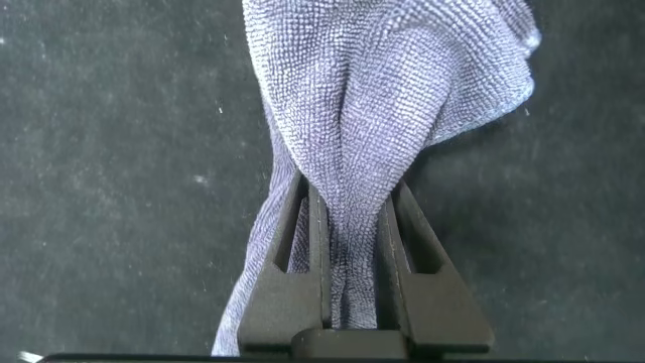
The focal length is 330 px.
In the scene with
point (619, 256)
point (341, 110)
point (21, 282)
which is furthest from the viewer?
point (21, 282)

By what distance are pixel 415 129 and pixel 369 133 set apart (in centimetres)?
1.5

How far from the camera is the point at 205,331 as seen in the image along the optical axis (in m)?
0.155

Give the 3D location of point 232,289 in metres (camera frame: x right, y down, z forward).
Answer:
(-0.040, 0.048, 0.148)

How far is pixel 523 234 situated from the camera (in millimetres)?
131

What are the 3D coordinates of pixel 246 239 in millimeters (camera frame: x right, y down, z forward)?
(-32, 23, 140)

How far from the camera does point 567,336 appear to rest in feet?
0.471

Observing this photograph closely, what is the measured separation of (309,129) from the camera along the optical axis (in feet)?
0.348

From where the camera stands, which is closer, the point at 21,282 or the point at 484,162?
the point at 484,162

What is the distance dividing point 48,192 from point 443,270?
0.159 meters

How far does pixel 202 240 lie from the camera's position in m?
0.141

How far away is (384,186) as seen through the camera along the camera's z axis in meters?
0.105

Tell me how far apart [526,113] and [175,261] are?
0.505ft

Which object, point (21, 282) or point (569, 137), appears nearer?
point (569, 137)

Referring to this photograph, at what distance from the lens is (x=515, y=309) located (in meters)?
0.141

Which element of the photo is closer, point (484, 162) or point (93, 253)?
point (484, 162)

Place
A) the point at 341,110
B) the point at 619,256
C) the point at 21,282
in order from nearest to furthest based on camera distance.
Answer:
the point at 341,110 < the point at 619,256 < the point at 21,282

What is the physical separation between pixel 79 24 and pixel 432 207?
0.150 m

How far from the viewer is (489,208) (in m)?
0.129

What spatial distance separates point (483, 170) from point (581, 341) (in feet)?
0.308

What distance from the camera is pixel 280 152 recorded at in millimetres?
125

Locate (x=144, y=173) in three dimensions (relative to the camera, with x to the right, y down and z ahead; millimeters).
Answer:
(-73, -4, 134)

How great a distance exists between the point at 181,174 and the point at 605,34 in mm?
161
